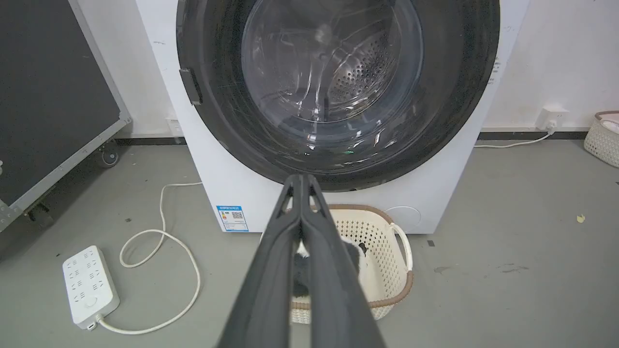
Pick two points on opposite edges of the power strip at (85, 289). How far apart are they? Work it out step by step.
True size ≈ 11.3 cm
Endpoints: (68, 296), (112, 280)
Size in pixels = √((112 - 68)² + (296 - 280)²) = 47 px
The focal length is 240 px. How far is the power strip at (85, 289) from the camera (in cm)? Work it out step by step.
Distance = focal length · true size / size in pixels = 240 · 11.3 / 47 = 57.7 cm
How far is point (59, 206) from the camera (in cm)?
88.2
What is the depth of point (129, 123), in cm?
113.0
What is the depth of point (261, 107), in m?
0.469
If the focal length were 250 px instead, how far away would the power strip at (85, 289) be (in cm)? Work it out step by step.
Distance = focal length · true size / size in pixels = 250 · 11.3 / 47 = 60.1 cm
